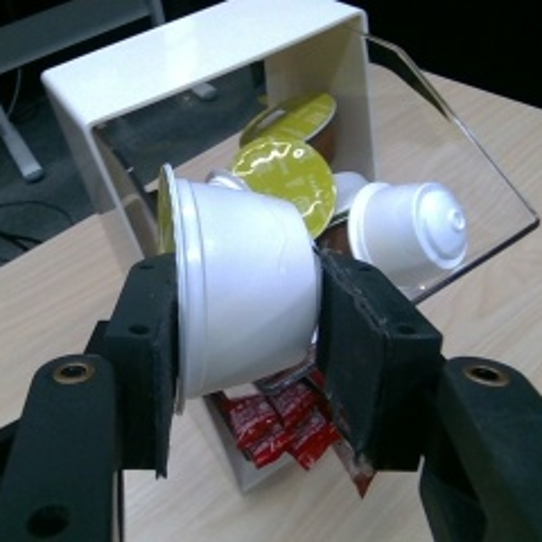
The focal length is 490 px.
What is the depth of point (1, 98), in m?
2.112
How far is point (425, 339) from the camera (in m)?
0.073
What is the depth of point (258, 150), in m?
0.231
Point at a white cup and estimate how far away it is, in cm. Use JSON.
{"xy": [407, 217], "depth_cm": 19.7}
